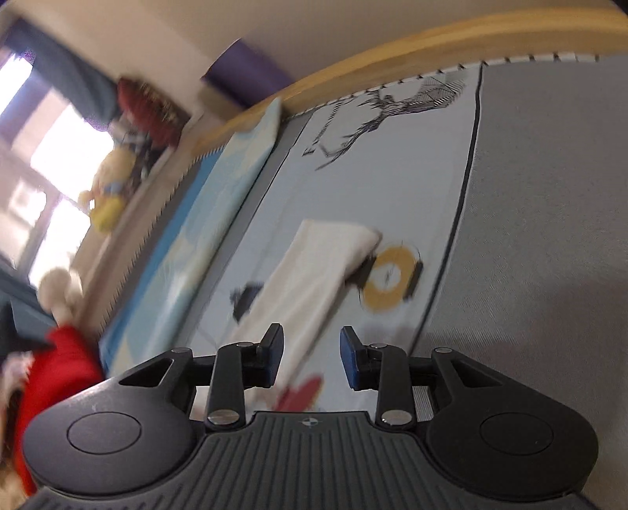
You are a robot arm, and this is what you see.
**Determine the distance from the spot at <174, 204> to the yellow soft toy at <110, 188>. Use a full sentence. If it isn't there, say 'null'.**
The yellow soft toy at <110, 188> lies at a distance from the spot at <174, 204> of about 37.3 centimetres.

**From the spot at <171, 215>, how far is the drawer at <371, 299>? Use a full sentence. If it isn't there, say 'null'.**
null

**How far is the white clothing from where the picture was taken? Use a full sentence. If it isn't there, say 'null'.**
In camera coordinates, the white clothing has a depth of 27.6 centimetres.

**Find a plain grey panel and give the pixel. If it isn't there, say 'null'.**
<549, 235>

